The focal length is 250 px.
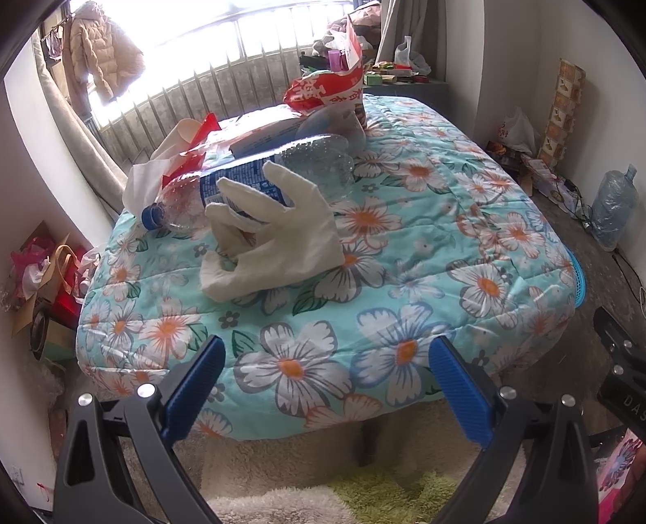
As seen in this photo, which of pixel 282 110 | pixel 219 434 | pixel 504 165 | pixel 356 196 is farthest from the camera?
pixel 504 165

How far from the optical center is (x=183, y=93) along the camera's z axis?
1580 mm

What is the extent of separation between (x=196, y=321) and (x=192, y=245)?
92mm

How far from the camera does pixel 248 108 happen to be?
1929 millimetres

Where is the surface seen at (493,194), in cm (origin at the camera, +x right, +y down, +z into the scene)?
(21.1, -8.7, 25.3)

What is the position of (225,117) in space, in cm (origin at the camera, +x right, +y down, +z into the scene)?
(-89.2, -133.9, 190.7)

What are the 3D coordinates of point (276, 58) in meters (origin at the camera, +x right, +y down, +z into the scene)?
(-0.410, -1.797, 1.641)

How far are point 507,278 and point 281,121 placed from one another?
30.4 cm

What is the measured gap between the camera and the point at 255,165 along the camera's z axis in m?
0.21

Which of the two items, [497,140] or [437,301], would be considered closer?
[437,301]

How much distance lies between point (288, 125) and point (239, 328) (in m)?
0.24

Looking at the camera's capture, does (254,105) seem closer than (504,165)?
No

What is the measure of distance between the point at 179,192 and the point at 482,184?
365 millimetres

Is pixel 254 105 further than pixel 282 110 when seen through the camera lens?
Yes

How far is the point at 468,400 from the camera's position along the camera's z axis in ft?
0.21

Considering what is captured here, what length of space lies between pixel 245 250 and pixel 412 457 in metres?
0.25

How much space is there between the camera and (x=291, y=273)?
18.8cm

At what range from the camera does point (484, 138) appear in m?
1.11

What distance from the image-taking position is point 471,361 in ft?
0.48

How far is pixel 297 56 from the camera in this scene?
1667 millimetres

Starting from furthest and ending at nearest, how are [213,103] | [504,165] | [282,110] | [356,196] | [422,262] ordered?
1. [213,103]
2. [504,165]
3. [282,110]
4. [356,196]
5. [422,262]

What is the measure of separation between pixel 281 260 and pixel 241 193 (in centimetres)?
6.5

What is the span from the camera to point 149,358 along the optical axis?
16.8 cm
